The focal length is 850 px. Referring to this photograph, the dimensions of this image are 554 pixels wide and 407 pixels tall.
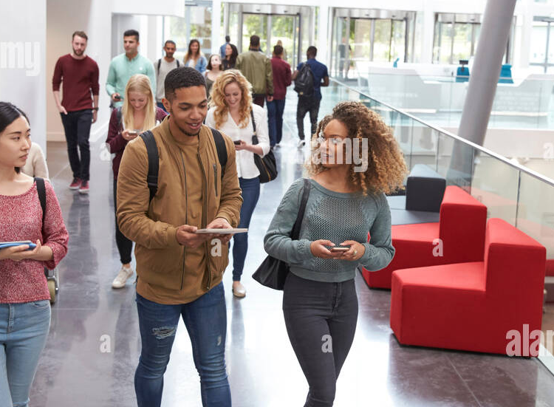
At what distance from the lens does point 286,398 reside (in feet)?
16.8

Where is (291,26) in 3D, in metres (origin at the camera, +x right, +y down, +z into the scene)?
(0.52, -6.38, 30.36)

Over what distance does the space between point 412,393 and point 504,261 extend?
4.08 ft

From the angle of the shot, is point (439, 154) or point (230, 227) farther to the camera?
point (439, 154)

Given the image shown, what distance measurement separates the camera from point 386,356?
594 centimetres

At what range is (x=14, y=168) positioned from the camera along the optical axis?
3.53m

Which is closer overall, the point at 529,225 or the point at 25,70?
the point at 529,225

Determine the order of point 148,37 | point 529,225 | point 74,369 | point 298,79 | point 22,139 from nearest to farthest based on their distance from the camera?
point 22,139
point 74,369
point 529,225
point 298,79
point 148,37

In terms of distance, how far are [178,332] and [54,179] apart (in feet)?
20.7

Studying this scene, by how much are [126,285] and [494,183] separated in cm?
332

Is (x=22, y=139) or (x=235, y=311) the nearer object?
(x=22, y=139)

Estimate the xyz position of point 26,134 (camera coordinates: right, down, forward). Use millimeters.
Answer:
(-1011, -282, 3490)

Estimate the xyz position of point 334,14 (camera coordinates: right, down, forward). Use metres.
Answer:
(2.08, -6.77, 30.07)

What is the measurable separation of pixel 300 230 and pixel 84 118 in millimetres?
7650

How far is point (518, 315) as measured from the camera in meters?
5.96

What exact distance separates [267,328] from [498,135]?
13964 mm

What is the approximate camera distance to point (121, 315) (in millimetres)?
6563

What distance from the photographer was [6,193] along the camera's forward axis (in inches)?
138

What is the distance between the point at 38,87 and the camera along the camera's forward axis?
1070 cm

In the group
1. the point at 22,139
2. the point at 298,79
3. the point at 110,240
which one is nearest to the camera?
the point at 22,139

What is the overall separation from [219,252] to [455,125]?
48.0ft

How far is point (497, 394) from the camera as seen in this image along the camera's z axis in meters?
5.35

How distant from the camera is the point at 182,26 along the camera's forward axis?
102 feet
